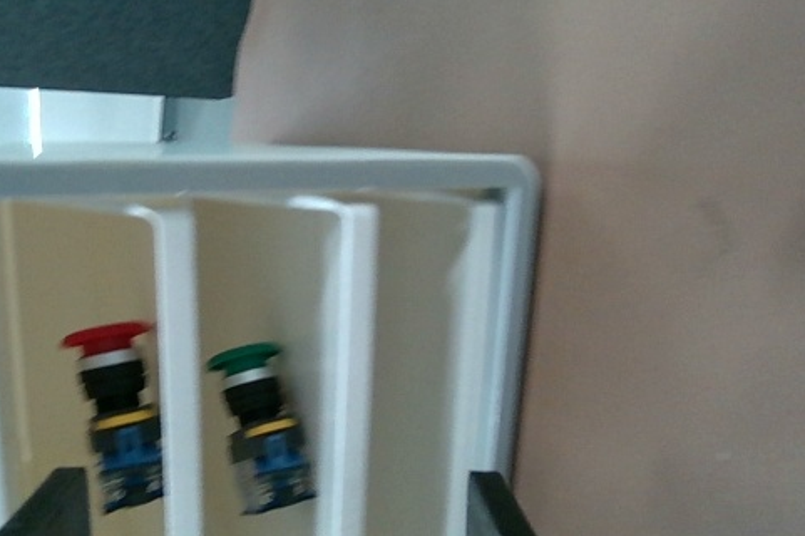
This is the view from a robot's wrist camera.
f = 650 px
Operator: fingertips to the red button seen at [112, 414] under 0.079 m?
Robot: No
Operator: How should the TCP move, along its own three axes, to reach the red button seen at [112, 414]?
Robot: Left: 0.091 m, down: 0.027 m, forward: 0.154 m
